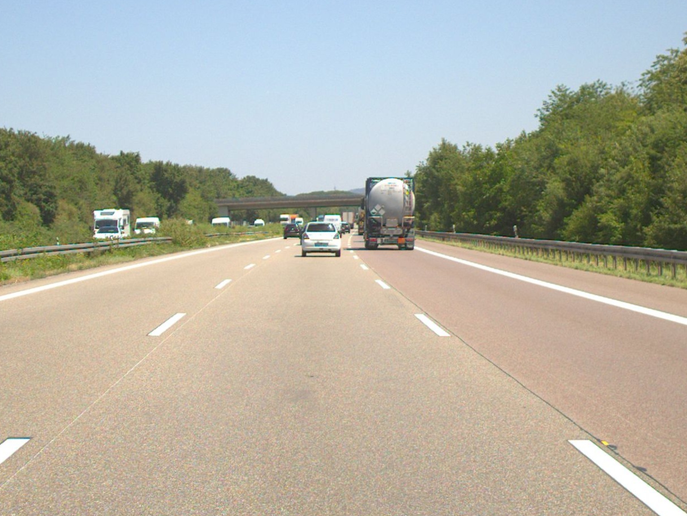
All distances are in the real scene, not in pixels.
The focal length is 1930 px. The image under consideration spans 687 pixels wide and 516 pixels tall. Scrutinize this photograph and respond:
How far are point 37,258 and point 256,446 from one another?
42.2 metres

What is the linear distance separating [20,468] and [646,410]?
226 inches

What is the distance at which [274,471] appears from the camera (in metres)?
11.6

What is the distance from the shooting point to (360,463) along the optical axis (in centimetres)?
1202

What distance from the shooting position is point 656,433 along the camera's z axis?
13722mm

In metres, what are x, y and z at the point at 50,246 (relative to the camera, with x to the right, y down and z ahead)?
(-8.79, -0.33, 57.93)

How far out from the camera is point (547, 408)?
1543cm

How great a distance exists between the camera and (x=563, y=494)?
35.3ft

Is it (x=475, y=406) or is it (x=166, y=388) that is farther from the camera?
(x=166, y=388)

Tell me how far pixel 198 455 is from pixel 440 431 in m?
2.22

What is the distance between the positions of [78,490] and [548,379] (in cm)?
829

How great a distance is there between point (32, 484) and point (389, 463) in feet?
7.67

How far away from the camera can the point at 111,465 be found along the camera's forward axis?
38.7 ft

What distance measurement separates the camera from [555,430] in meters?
13.9

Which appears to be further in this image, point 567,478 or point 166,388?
point 166,388

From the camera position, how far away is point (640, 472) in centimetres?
1159

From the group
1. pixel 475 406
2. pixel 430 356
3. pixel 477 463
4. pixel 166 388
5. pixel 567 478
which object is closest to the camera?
pixel 567 478

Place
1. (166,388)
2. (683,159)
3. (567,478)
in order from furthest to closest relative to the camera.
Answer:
(683,159), (166,388), (567,478)

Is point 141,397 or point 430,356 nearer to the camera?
point 141,397

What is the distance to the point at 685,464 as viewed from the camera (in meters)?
12.0

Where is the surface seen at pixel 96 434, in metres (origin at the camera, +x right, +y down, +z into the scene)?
(-1.73, 1.22, 13.51)

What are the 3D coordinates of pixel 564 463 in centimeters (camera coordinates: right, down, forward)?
(138, 127, 1213)

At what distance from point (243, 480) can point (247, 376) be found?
7.26 m
